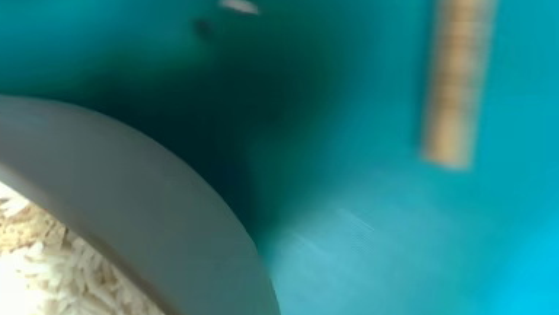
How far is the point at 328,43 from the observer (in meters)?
0.11

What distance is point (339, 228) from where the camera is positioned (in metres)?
0.12

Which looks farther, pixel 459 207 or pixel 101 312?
pixel 459 207

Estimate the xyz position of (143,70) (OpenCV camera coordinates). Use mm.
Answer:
(-31, -20, 110)

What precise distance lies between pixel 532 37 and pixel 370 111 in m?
0.04

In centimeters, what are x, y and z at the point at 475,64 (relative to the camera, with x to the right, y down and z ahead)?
(4.5, -2.1, 11.0)

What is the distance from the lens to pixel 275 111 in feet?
0.37

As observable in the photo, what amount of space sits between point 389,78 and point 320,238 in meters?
0.04

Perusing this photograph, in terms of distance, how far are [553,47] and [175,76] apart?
0.09 m

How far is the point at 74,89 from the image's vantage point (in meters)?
0.11

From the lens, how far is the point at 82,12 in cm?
10.6

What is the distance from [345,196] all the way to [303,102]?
1.04 inches

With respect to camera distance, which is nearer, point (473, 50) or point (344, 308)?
point (473, 50)

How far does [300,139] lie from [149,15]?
0.04 m

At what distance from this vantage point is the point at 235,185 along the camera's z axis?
0.12 meters

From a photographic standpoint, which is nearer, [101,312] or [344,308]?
[101,312]

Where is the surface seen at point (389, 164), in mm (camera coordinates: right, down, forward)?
(27, 2, 118)

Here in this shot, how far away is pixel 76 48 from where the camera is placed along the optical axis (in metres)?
0.11

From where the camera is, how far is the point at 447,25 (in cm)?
10.7

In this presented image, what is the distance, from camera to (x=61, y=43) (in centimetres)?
10.8
